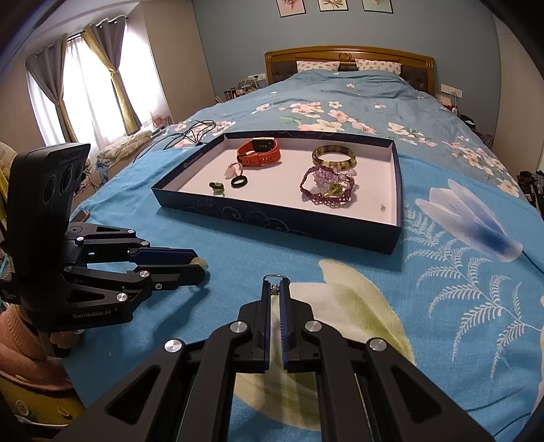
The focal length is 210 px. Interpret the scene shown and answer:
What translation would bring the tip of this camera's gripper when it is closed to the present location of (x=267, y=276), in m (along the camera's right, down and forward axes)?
(-0.005, -0.005, 0.030)

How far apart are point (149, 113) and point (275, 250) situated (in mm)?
2962

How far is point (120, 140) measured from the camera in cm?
177.7

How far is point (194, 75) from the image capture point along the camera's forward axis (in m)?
2.002

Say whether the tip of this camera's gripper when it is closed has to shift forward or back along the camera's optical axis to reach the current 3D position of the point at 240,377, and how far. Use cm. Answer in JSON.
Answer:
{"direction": "back", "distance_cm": 1.8}

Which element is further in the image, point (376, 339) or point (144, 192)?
point (144, 192)

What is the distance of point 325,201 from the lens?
0.214 m

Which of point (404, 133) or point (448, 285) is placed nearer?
point (448, 285)

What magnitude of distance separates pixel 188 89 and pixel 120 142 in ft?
3.633

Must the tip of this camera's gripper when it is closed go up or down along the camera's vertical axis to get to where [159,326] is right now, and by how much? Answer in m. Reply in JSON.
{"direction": "down", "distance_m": 0.039}

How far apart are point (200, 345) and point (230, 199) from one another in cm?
14.2

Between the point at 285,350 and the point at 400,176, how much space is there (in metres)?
0.197

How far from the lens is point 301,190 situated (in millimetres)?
218

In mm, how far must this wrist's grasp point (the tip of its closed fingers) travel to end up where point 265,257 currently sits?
52

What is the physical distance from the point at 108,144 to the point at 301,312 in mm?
2772

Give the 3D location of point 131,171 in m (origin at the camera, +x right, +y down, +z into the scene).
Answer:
(-0.364, -0.165, 0.426)

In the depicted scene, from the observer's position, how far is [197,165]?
0.318 m

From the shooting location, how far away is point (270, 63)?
1.759 m

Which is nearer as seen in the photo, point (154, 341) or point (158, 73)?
point (154, 341)

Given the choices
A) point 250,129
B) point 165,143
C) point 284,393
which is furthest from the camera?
point 165,143

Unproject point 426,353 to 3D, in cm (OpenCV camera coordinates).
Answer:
(10.1, 7.8, 9.4)

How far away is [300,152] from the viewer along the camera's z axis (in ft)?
0.992

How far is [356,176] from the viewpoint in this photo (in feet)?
0.783

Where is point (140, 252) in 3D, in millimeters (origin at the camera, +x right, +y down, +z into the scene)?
(-109, 14, 146)

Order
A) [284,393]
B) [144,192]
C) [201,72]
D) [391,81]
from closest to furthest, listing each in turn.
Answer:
[284,393] → [144,192] → [391,81] → [201,72]

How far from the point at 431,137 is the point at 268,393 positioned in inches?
34.09

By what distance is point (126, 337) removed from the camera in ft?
0.446
